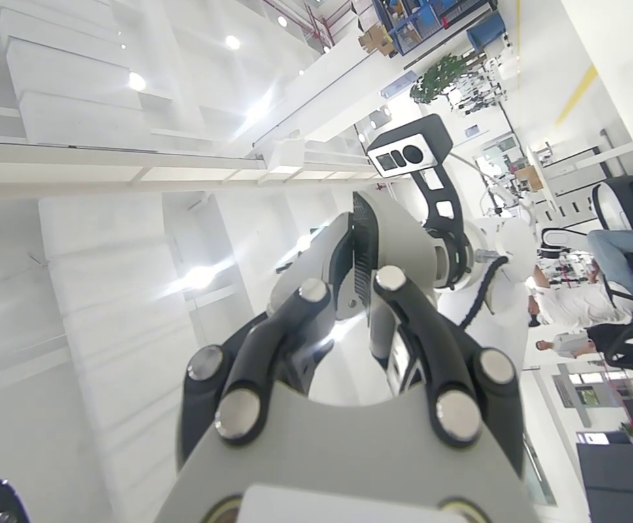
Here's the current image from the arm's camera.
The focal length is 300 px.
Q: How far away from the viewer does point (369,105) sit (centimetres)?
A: Approximately 533.7 centimetres
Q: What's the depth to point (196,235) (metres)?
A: Approximately 5.167 metres
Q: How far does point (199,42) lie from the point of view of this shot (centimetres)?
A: Approximately 475.0 centimetres
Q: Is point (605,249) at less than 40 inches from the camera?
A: No
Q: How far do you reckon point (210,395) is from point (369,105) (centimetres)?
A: Approximately 626.1 centimetres
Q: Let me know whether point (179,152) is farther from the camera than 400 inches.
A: No
